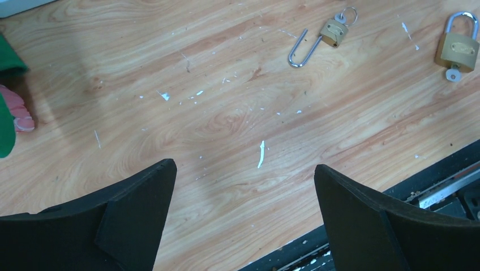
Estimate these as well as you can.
To grab the brass padlock @ [457, 52], do I steer left or right? Tell me briefly. The brass padlock @ [457, 52]? right.
What's the depth to the brass padlock @ [457, 52]? Roughly is fine. Answer in a sentence. It's about 31 centimetres away.
